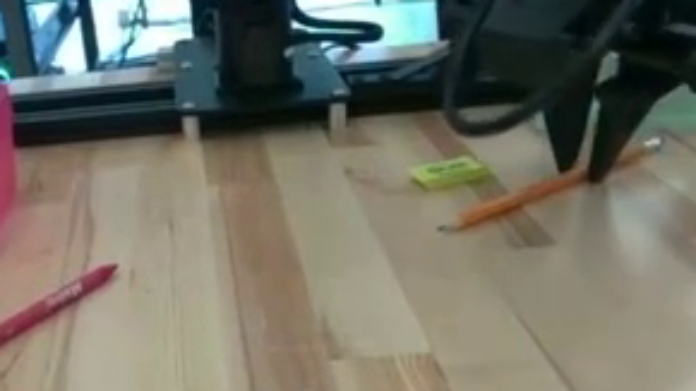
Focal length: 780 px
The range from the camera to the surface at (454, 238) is 0.43 m.
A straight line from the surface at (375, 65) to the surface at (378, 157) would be 0.13 m long.
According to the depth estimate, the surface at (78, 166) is 0.52 m from the camera.
